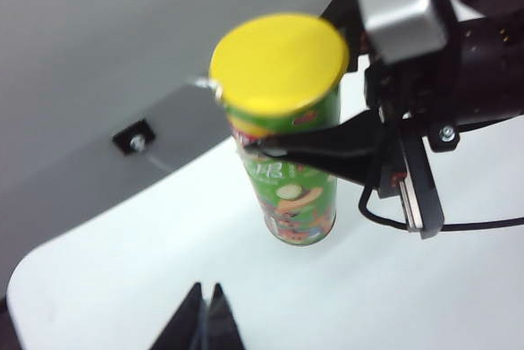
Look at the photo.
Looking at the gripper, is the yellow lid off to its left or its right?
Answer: right
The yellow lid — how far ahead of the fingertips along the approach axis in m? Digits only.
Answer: 0.143
